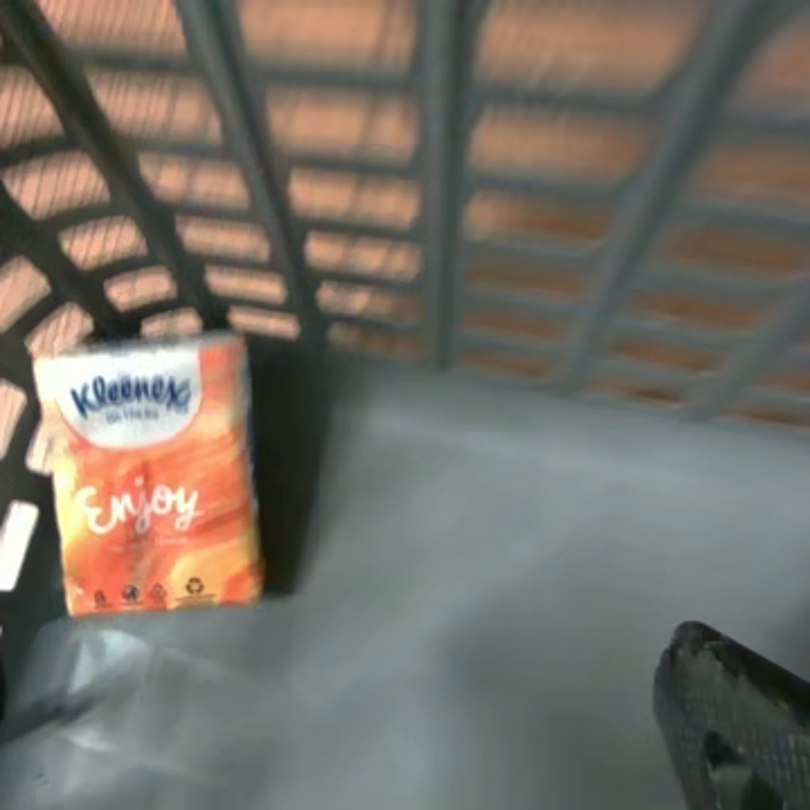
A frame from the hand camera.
Query: Should the end effector go left or right so it's aligned with the packet seen at [142, 401]?
Result: Confirmed: left.
Query: Find the distance between the packet seen at [142, 401] and the camera.
Result: That's 19.3 centimeters.
